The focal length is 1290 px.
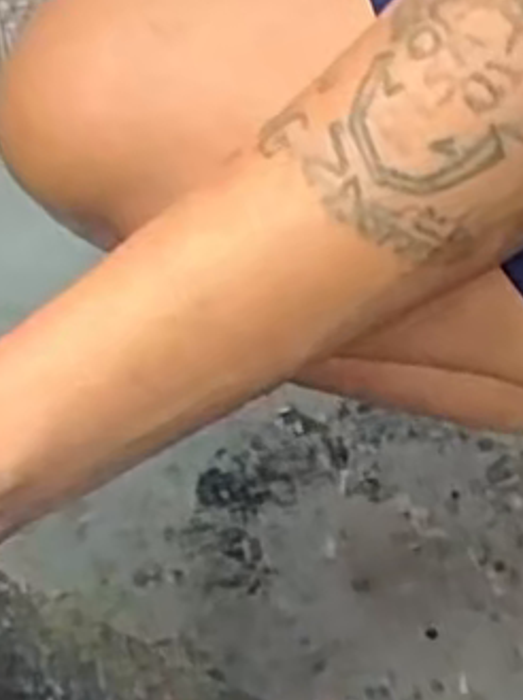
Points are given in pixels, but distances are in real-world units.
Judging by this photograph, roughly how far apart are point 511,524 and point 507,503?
0.035ft

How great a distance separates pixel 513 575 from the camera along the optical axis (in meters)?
0.64

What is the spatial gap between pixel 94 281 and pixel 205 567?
318mm

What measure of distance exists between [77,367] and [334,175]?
0.08 meters

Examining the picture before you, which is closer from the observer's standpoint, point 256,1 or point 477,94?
point 477,94

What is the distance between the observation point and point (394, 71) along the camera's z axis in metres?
0.31

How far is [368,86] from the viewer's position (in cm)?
31.2

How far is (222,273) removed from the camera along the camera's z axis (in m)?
0.32

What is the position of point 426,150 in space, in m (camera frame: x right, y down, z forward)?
(0.040, -0.048, 0.308)

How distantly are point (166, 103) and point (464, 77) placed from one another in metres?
0.11

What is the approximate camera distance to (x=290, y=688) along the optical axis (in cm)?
60.1

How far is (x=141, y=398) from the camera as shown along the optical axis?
32.5cm

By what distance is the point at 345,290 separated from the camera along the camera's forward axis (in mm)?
323

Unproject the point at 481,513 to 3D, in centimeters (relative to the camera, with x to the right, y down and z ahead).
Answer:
(10.8, 7.9, 65.0)

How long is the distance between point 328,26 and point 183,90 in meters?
0.05

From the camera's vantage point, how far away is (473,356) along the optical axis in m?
0.40

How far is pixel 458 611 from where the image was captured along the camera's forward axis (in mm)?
625

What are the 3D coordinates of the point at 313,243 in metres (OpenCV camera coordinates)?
(0.013, -0.026, 0.316)
